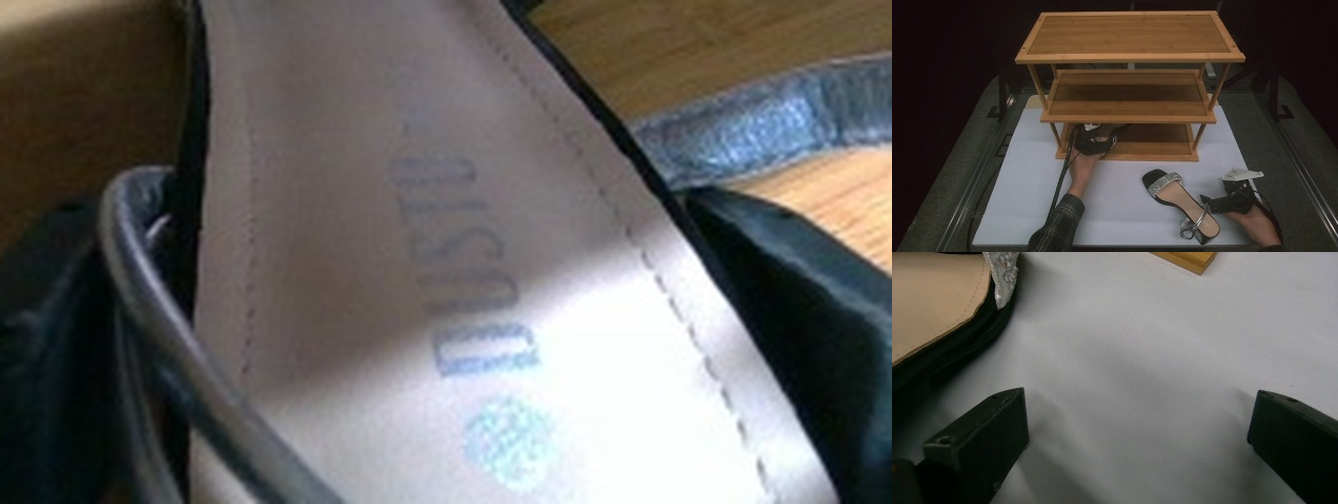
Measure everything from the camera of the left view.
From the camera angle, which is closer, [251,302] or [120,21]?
[251,302]

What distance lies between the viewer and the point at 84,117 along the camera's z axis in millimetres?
148

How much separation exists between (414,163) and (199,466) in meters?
0.038

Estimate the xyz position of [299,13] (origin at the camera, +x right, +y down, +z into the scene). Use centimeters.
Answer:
(-2.0, -3.3, 11.5)

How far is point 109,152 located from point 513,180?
0.087 metres

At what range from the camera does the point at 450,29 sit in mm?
112

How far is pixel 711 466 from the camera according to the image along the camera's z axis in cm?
7.4

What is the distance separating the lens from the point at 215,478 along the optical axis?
0.221 ft

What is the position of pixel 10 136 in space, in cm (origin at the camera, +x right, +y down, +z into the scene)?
(-7.8, -2.0, 14.4)

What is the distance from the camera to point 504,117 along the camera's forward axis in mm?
96

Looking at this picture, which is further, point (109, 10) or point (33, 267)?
point (109, 10)

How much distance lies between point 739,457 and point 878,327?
1.6 cm

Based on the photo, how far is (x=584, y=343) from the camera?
0.078 metres

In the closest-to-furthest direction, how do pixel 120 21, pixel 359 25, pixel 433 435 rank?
1. pixel 433 435
2. pixel 359 25
3. pixel 120 21

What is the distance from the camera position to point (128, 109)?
5.91 inches

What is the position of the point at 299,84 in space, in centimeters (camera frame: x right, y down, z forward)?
(-1.7, -1.9, 9.8)

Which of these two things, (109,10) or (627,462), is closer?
(627,462)

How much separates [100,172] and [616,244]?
9.6cm

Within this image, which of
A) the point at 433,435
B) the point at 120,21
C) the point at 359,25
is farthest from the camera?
the point at 120,21

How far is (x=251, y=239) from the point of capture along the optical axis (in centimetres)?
8.2

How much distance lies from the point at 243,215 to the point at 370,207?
0.041 feet

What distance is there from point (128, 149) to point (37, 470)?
89 millimetres

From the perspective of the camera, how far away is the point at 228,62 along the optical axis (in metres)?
0.102
